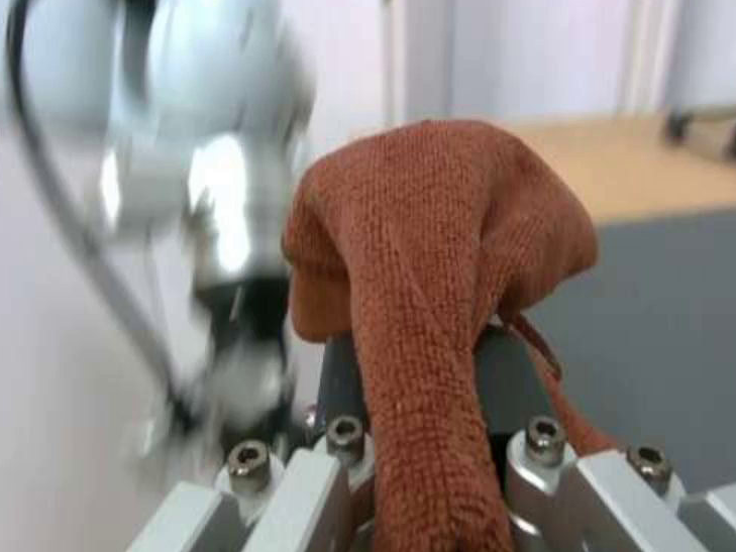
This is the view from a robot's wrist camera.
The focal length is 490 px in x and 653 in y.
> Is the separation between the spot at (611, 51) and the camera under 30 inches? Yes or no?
No
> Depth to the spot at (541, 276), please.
5.8 inches
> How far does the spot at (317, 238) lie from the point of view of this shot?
5.8 inches
